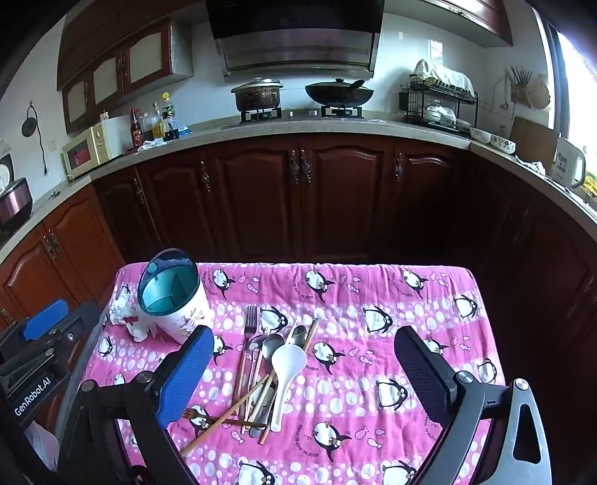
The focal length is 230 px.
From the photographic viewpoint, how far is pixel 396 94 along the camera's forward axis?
3.501 feet

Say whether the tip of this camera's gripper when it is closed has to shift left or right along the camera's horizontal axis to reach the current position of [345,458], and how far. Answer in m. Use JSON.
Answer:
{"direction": "right", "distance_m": 0.059}

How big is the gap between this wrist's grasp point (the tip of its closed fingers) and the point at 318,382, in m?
0.241

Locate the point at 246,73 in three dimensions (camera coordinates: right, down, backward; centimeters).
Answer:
(-33.1, -115.7, -100.3)

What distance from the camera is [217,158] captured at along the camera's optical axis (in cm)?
86.0

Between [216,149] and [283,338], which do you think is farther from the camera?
[216,149]

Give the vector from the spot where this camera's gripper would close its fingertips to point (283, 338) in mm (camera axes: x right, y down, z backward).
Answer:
(-31, 88, -250)

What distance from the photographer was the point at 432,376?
72 millimetres

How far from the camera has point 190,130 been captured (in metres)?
1.111

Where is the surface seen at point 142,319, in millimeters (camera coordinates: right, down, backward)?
(-332, 114, -391)

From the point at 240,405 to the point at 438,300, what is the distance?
401 millimetres

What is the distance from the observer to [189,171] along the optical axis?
0.890 meters

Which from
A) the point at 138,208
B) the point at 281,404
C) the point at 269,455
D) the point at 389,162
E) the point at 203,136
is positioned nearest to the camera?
the point at 269,455

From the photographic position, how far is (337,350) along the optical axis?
0.365 metres

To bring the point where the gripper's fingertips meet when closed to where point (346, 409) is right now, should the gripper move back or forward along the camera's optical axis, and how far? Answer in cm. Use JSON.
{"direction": "forward", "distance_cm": 15.3}

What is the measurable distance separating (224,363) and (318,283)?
0.225 meters

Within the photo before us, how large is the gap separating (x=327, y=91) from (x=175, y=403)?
114.3 centimetres

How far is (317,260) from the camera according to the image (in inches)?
47.76

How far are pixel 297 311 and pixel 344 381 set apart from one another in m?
0.158

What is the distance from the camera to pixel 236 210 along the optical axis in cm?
102.6

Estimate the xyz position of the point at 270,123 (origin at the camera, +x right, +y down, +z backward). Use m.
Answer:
(-0.118, -0.550, -0.765)

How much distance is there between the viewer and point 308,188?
95.5cm

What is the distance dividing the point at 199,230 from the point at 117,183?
1.860ft

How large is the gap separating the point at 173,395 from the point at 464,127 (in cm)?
162.8

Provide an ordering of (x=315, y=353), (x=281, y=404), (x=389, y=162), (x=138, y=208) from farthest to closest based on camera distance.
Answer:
(x=138, y=208), (x=389, y=162), (x=315, y=353), (x=281, y=404)

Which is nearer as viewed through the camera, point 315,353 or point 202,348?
point 202,348

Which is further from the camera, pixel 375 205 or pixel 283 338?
pixel 375 205
